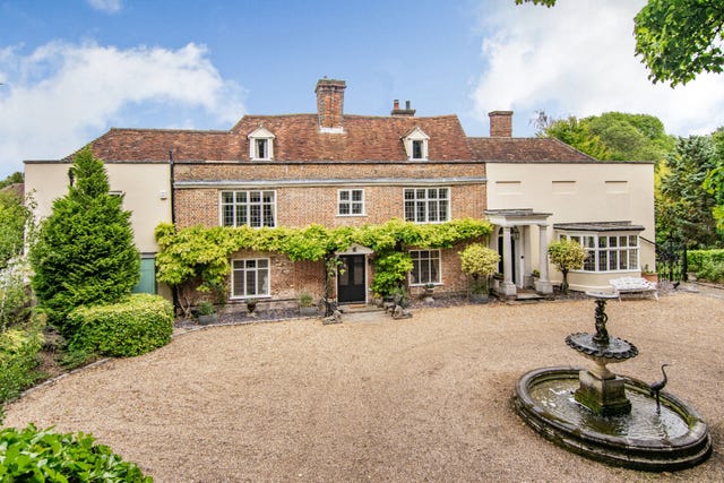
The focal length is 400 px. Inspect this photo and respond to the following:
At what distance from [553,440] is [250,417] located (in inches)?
210

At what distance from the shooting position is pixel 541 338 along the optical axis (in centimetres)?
1188

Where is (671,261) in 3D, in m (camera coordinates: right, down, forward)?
(15.86, 1.04, 20.28)

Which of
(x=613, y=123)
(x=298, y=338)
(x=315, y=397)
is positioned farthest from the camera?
(x=613, y=123)

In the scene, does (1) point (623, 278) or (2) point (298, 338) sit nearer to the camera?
(2) point (298, 338)

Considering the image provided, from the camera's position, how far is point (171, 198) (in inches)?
623

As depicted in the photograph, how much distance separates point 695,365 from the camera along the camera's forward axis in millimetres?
9734

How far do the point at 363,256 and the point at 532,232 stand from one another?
826 cm

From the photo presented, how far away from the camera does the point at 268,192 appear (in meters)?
16.8

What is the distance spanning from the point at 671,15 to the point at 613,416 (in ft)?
21.8

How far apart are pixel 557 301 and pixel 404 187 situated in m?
8.16

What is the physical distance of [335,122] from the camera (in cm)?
1983

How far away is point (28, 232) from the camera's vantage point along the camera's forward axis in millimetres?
10844

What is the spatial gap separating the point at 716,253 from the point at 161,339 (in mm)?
25796

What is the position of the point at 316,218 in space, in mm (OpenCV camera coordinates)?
(-1968, -972, 17000)

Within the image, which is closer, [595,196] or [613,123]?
[595,196]

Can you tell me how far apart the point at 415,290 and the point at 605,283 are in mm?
8326

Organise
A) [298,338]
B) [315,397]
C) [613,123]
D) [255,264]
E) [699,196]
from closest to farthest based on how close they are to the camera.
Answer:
1. [315,397]
2. [298,338]
3. [255,264]
4. [699,196]
5. [613,123]

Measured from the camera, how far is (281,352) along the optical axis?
37.1 ft

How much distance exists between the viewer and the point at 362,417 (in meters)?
7.43

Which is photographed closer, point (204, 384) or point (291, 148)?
point (204, 384)

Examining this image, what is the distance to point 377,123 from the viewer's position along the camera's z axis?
2061 cm

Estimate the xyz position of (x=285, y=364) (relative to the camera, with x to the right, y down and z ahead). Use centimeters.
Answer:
(-199, 322, 1034)
